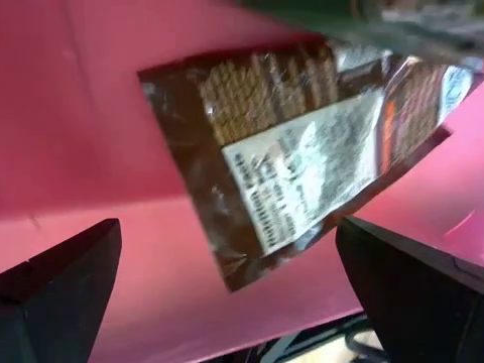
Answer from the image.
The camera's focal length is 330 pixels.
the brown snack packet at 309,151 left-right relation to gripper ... Right.
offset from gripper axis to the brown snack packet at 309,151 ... 3 cm right; 2 cm up.
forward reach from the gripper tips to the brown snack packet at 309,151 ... 2 cm.
